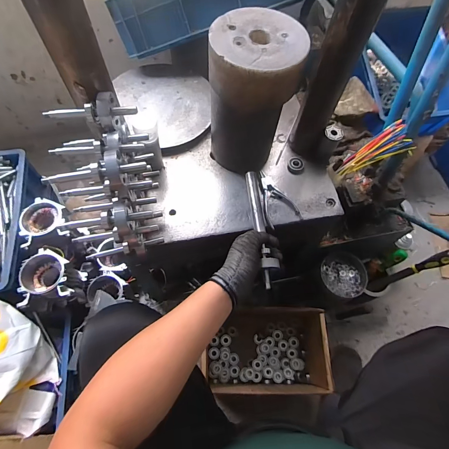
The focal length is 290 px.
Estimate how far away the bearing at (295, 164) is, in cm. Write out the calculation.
Edge pixels: (295, 156), (295, 174)
Actual span across the line of sight ≈ 3.9 cm
Span in pixels = 174 - 156 = 18 px
Distance from the camera = focal length · actual span / span in pixels = 290 · 3.9 / 18 = 62.8 cm
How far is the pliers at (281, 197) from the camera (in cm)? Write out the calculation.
Edge pixels: (260, 171), (301, 218)
Actual span across the line of sight ≈ 12.7 cm
Span in pixels = √((301 - 260)² + (218 - 171)²) = 62 px
Distance from the camera = focal length · actual span / span in pixels = 290 · 12.7 / 62 = 59.4 cm
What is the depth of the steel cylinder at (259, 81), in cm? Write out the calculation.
Edge pixels: (259, 7), (259, 171)
Actual span across the line of sight ≈ 30.2 cm
Span in pixels = 171 - 7 = 164 px
Distance from the camera = focal length · actual span / span in pixels = 290 · 30.2 / 164 = 53.4 cm
